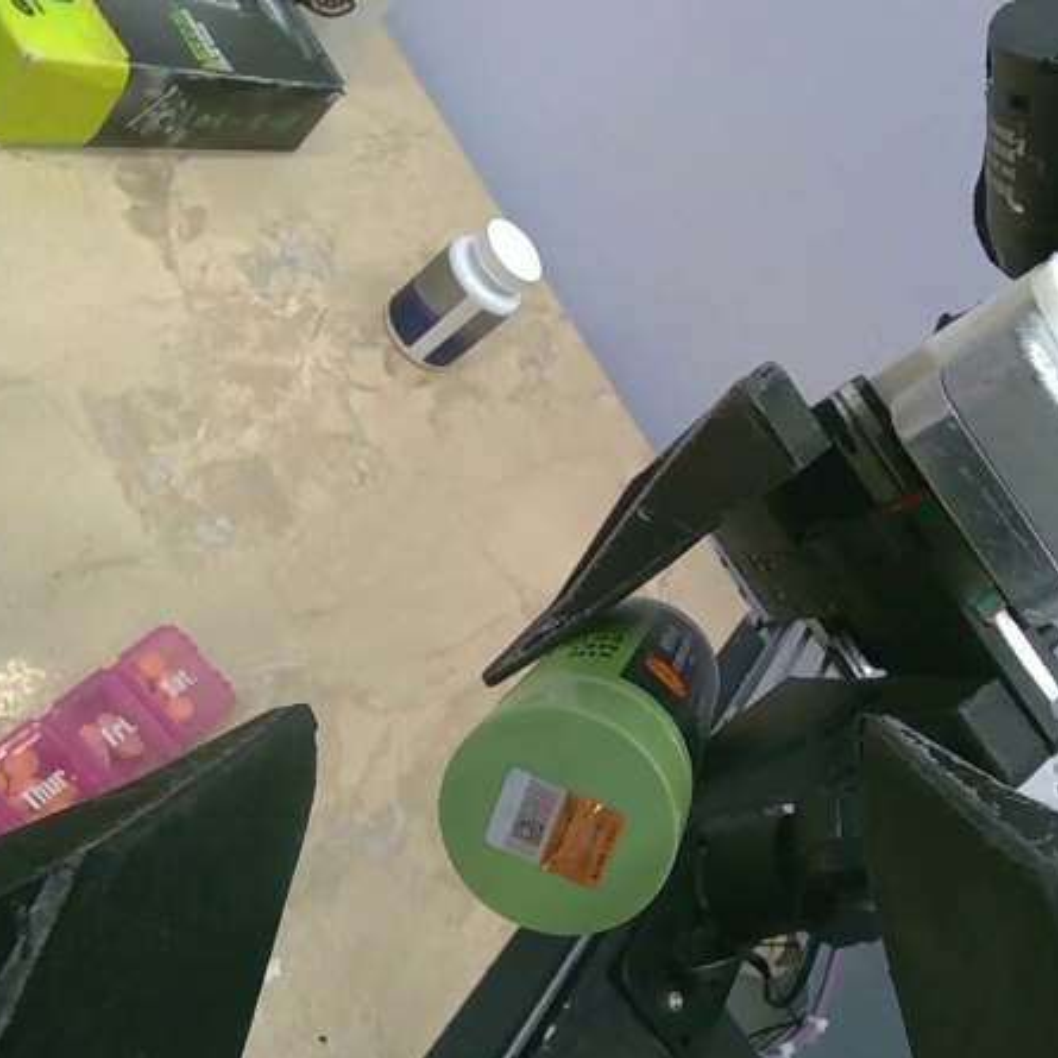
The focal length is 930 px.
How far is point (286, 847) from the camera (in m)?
0.14
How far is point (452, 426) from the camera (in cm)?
54.3
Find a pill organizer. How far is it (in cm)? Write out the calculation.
Pixel: (105, 719)
Edges: (84, 750), (151, 705)
Size in the image = √((151 − 84)² + (750 − 705)²) = 81 px
True size ≈ 2.6 cm
Depth = focal length × true size / size in the image = 930 × 2.6 / 81 = 29.9 cm
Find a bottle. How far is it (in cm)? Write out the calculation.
Pixel: (460, 298)
Edges: (400, 346), (529, 238)
Size in the image = √((529 − 400)² + (346 − 238)²) = 168 px
True size ≈ 9.6 cm
Depth = focal length × true size / size in the image = 930 × 9.6 / 168 = 53.1 cm
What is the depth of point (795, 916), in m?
0.48
